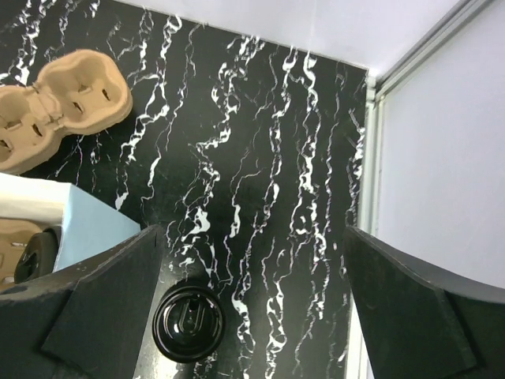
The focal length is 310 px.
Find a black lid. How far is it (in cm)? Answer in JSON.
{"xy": [188, 323], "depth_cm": 38.7}
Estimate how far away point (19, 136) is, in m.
0.434
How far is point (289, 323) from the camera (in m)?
0.472
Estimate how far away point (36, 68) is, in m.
0.485
